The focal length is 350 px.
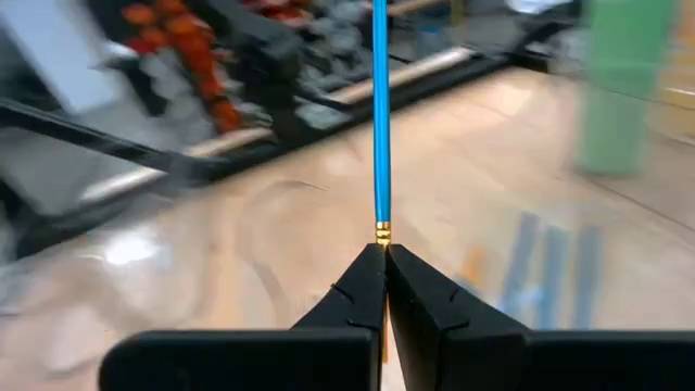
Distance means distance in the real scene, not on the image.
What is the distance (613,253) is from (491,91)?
31.9cm

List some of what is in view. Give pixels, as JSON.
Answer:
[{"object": "gold ferrule", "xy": [381, 231]}, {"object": "thin blue brush", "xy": [380, 120]}]

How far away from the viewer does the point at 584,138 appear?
0.940 ft

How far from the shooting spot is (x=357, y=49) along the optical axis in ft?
6.707

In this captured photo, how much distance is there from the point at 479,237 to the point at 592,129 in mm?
125

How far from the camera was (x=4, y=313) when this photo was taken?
372mm

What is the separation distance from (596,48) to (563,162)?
0.109m

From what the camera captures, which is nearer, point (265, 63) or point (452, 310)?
point (452, 310)

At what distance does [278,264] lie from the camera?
1.038 ft

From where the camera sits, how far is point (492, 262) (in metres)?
0.254

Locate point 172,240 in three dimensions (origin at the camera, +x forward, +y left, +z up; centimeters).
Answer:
(39.8, 20.2, -5.0)

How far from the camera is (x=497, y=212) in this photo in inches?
11.57

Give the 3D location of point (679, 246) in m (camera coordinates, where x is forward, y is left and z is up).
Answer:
(0.224, -0.213, -0.032)

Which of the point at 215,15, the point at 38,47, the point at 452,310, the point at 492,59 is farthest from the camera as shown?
the point at 38,47

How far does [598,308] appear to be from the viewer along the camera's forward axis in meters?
0.205

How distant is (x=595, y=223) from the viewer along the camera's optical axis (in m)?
0.256

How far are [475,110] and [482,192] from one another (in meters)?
0.181

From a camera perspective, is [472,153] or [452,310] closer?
[452,310]
